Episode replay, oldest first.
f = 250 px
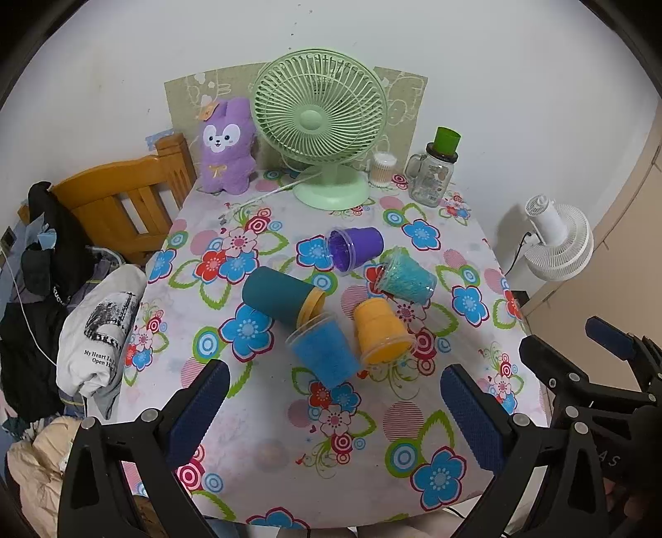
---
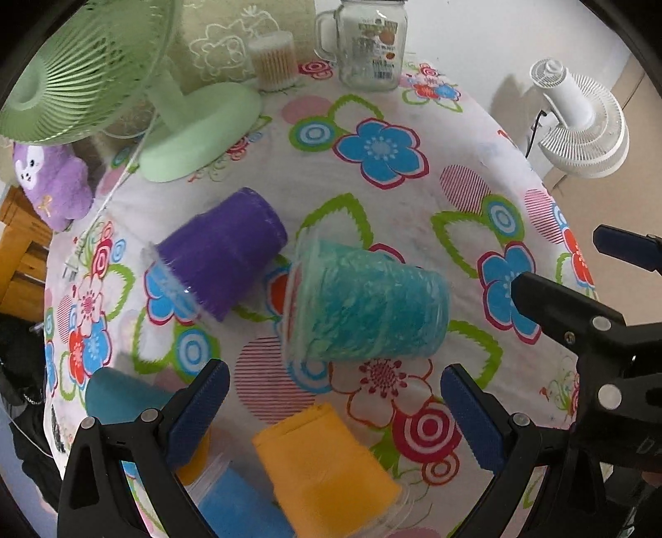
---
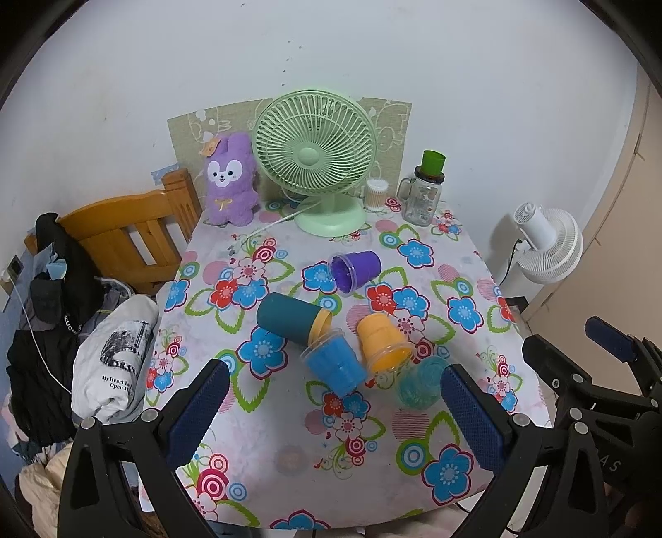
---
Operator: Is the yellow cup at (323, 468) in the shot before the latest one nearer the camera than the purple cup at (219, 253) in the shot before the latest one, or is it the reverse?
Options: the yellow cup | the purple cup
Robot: the yellow cup
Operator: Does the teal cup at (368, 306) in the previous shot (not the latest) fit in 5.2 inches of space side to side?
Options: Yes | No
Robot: Yes
